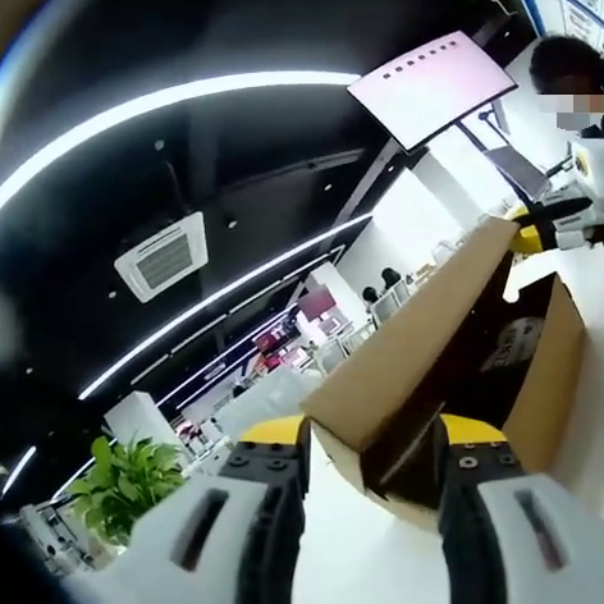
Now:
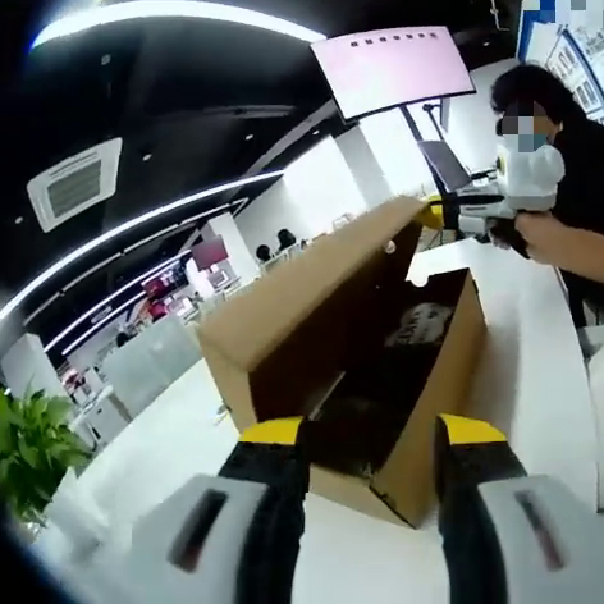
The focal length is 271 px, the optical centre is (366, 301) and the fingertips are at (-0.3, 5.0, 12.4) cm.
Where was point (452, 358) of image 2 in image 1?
[545, 374]
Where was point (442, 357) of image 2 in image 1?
[532, 373]
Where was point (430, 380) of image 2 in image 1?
[519, 400]
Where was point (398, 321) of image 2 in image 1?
[495, 343]
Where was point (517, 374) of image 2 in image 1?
out of view
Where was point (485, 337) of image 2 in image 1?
[586, 345]
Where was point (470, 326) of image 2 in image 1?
[566, 336]
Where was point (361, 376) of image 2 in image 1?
[459, 406]
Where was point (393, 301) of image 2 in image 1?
[490, 323]
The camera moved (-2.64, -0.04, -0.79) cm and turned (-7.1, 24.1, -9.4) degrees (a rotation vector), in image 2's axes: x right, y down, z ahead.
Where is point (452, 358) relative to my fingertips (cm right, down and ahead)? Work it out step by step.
Match in image 1: (545, 374)
Lens distortion: too large to triangulate
Depth ~ 22.4 cm
Right of the camera ~ 7.5 cm
Down from the camera ~ 5.0 cm
From the fingertips = (right, down, depth) - fingertips = (7.5, 5.0, 22.4) - (-0.3, 5.0, 12.4) = (7.8, 0.0, 10.0) cm
Between the fingers? no
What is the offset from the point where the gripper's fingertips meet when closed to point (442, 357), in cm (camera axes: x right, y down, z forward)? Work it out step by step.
Match in image 1: (532, 373)
Lens distortion: too large to triangulate
Depth ~ 20.4 cm
Right of the camera ~ 5.9 cm
Down from the camera ~ 4.4 cm
From the fingertips = (right, down, depth) - fingertips = (5.9, 4.4, 20.4) - (-0.3, 5.0, 12.4) = (6.2, -0.6, 8.0) cm
Between the fingers? no
